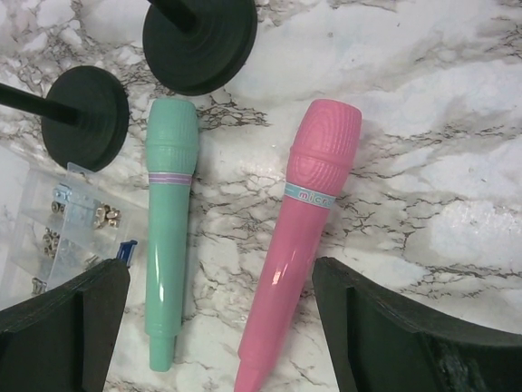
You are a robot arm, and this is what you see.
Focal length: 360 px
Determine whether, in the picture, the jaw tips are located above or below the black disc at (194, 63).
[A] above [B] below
B
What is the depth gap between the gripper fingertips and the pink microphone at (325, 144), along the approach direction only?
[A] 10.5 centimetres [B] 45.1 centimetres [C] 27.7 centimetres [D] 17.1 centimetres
A
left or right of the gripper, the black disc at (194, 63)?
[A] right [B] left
B
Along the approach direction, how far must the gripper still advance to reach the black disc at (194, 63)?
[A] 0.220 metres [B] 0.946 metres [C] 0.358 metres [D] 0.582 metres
A
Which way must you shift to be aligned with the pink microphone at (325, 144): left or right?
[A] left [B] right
B
